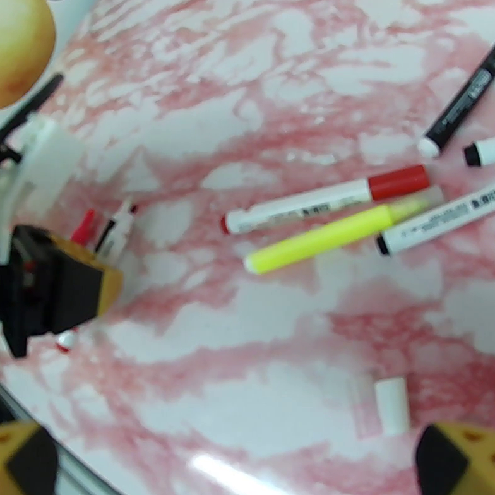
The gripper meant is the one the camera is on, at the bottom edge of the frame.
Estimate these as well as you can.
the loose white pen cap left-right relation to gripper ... right
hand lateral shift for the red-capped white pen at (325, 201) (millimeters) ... 53 to the right
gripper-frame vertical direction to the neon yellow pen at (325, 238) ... down
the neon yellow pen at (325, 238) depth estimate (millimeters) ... 254
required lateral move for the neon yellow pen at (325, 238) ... right
